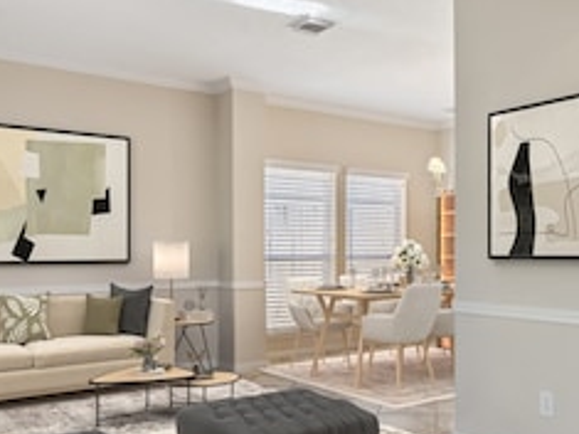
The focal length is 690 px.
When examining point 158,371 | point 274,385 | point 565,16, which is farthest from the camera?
point 274,385

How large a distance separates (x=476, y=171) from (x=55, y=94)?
4058 millimetres

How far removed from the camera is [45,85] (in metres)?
6.41

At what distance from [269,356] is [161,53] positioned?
130 inches

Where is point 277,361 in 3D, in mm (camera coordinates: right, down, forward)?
(-92, 1553, 7484)

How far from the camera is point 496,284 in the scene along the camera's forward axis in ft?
12.4

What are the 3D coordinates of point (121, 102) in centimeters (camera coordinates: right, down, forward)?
(-151, -106, 679)

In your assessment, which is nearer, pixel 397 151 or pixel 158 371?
pixel 158 371

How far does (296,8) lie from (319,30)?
0.44m

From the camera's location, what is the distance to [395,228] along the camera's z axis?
8505mm

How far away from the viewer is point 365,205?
8.25m

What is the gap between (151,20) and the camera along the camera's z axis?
5.27 metres

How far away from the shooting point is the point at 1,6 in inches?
200

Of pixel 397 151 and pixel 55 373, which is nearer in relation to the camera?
pixel 55 373

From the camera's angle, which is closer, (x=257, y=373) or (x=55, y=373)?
(x=55, y=373)

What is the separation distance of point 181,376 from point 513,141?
273 cm

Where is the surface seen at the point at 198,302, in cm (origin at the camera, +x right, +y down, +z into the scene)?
(-87, 86, 711)

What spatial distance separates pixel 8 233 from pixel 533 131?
448cm

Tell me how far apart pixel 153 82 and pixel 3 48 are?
135 cm

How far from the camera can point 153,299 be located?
6.33 meters

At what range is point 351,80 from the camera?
681 cm

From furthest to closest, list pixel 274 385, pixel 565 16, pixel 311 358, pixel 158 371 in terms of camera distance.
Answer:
pixel 311 358 → pixel 274 385 → pixel 158 371 → pixel 565 16

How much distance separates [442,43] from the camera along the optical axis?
5.47 meters
